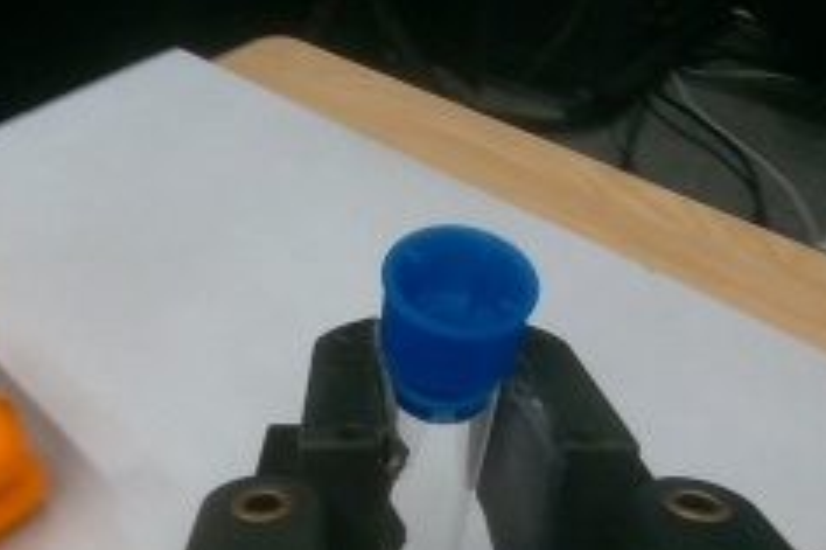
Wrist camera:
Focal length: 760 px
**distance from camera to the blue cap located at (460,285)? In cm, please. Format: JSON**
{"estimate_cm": 7.4}

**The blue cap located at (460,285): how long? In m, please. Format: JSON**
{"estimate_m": 0.019}

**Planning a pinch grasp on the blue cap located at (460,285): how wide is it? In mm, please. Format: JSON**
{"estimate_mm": 13}

